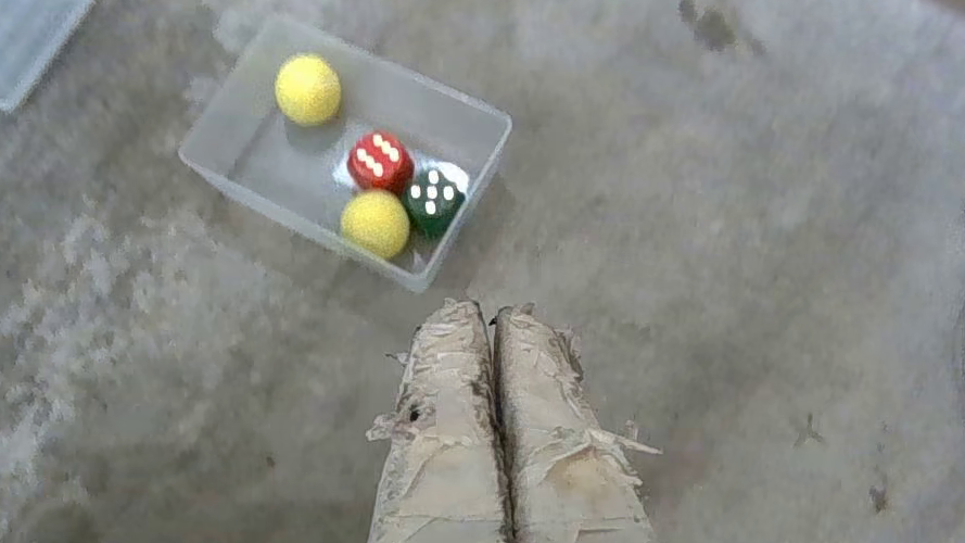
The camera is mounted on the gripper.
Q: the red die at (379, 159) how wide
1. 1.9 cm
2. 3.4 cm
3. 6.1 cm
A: 3
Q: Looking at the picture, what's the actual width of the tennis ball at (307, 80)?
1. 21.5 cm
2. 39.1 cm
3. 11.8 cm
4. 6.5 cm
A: 4
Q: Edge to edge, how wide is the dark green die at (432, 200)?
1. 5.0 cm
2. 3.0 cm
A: 1
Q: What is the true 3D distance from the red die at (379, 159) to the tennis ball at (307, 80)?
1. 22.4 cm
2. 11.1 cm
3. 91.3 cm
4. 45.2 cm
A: 2
